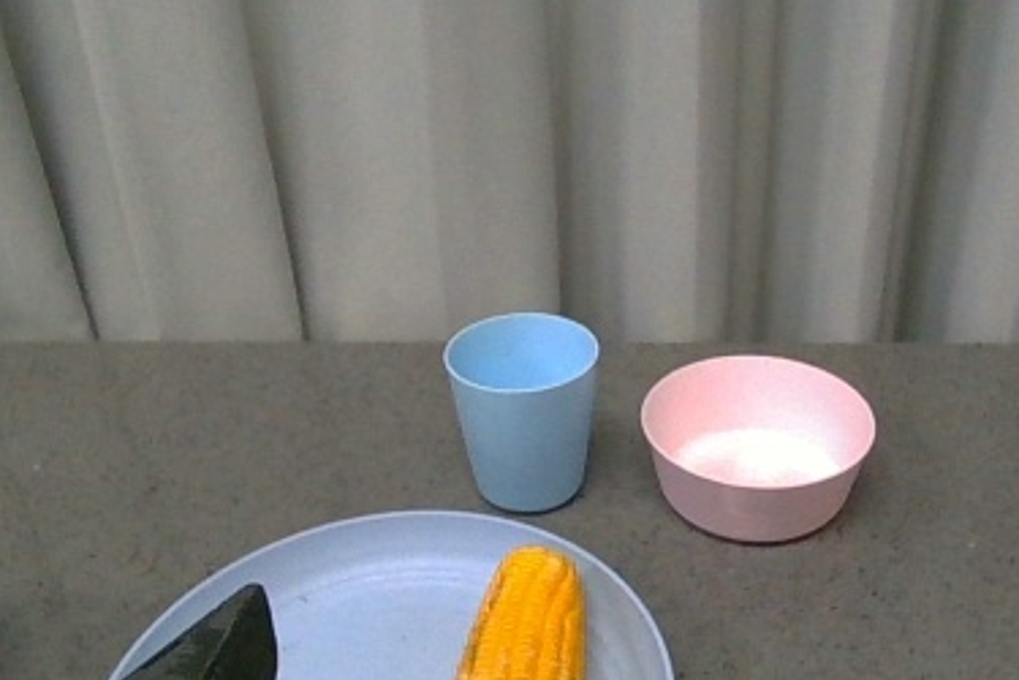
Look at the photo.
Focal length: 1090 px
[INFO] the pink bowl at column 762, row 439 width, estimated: 0.112 meters
